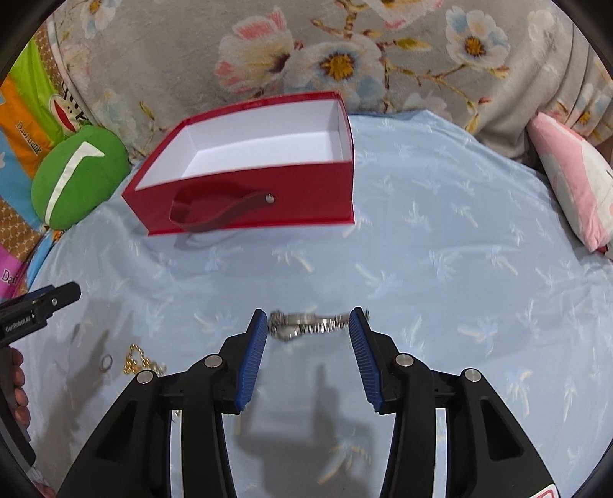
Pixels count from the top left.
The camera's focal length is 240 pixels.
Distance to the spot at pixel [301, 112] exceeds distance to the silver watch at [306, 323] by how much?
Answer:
Around 183 mm, I think.
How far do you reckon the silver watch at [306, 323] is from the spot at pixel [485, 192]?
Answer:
384 mm or so.
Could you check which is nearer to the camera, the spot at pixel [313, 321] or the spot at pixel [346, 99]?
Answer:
Closer: the spot at pixel [313, 321]
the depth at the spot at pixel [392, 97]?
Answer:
Looks like 422 mm.
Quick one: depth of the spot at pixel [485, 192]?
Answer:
Close to 327 mm.
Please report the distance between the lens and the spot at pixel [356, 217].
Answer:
The spot at pixel [356, 217] sits about 304 mm away.
